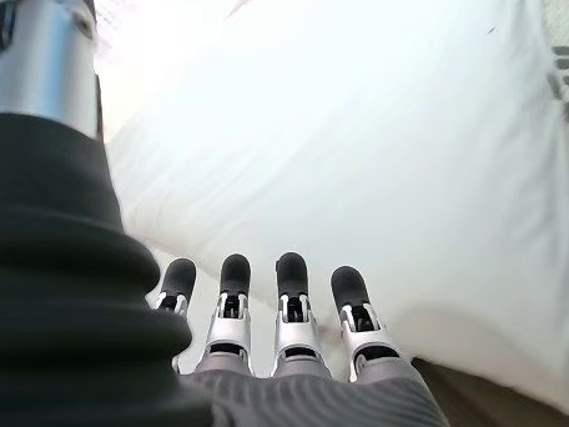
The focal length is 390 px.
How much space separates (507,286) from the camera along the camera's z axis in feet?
1.23

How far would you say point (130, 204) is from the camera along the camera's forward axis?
2.705 ft

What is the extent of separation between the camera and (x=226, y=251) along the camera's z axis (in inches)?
21.01

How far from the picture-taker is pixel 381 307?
40.8cm

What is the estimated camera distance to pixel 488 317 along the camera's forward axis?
0.38 m

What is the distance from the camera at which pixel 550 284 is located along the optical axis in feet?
1.21

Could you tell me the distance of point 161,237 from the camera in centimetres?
68.5

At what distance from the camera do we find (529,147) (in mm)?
404

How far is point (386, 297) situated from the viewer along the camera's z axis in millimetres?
407
